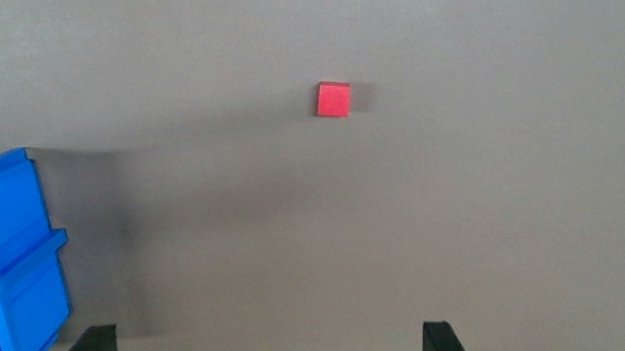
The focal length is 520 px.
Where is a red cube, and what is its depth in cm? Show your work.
Position in the image: (333, 99)
Opposite edges: (333, 82), (333, 117)
Size in pixels = 117 - 82 = 35 px
Physical size ≈ 4.0 cm
Distance = focal length * physical size / size in pixels = 520 * 4.0 / 35 = 59.4 cm
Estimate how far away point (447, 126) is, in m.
0.627
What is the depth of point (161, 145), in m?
0.652
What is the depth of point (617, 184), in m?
0.632
